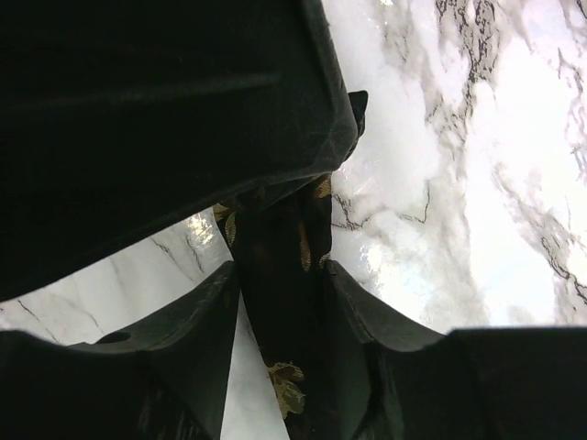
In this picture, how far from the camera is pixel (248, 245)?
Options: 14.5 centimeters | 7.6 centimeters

14.5 centimeters

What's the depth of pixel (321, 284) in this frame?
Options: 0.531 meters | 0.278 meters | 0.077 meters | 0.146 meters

0.146 meters

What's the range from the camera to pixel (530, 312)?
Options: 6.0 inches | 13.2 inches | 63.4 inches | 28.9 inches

6.0 inches

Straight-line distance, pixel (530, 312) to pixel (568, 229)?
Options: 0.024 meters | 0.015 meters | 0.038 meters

0.038 meters

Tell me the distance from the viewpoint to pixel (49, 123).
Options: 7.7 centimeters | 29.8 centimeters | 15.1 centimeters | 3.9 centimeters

3.9 centimeters

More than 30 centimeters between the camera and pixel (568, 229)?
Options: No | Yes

No

